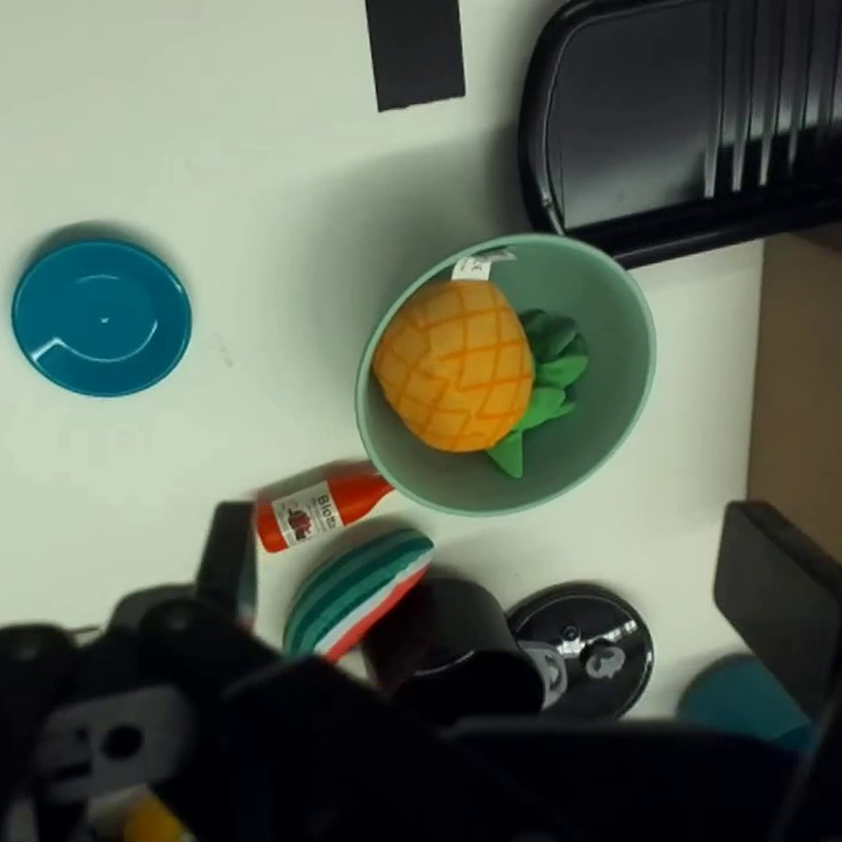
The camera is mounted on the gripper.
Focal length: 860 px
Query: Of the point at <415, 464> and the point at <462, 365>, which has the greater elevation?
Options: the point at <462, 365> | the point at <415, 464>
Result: the point at <462, 365>
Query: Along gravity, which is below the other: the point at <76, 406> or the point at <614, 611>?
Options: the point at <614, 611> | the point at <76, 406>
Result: the point at <76, 406>
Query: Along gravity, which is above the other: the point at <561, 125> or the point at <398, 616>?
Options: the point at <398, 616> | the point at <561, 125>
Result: the point at <398, 616>
